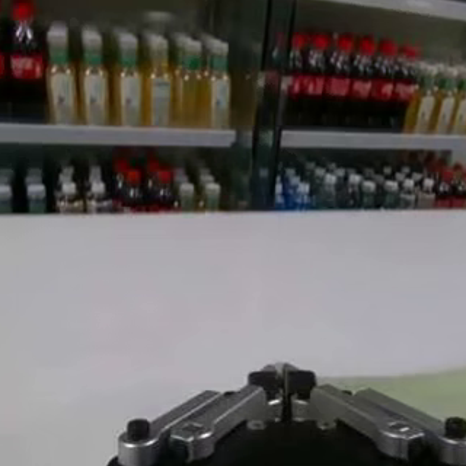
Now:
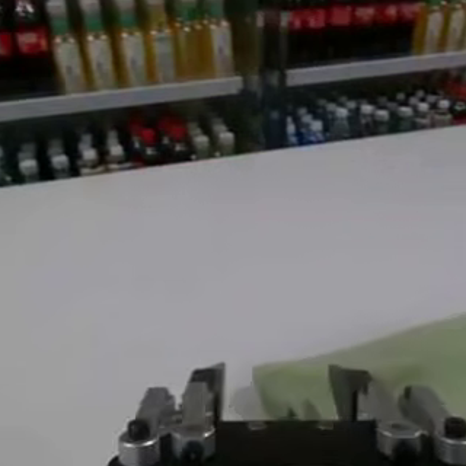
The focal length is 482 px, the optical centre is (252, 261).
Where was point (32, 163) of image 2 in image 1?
[6, 189]
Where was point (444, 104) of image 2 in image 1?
[429, 183]
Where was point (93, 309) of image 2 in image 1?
[48, 375]
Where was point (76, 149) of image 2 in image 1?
[56, 180]
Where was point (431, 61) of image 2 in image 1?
[419, 141]
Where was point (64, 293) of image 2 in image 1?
[16, 350]
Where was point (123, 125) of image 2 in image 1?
[107, 163]
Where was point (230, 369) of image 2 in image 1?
out of view
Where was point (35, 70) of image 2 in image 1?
[25, 96]
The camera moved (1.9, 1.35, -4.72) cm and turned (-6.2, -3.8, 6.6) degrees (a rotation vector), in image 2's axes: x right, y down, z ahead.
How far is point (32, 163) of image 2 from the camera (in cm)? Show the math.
Match in image 1: (6, 189)
Lens distortion: small
Corrected for the turn = (6, 189) rotated by (6.2, 3.8, -6.6) degrees = (31, 165)
Shift in y = 165 - 163 = 2 px, too small to triangulate
Estimated depth ≈ 117.9 cm
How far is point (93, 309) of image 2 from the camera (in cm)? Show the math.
Match in image 1: (48, 375)
Lens distortion: small
Corrected for the turn = (48, 375) rotated by (6.2, 3.8, -6.6) degrees = (99, 339)
Shift in y = 339 - 309 = 30 px
Pixels from centre = 339 - 261 = 78 px
Depth = (focal length * move down - pixels from centre * move ahead) / shift = (482 * 1.35 - 78 * (-4.72)) / 30 = (650.7 - (-368.16)) / 30 = 1018.86 / 30 = 34.0 cm
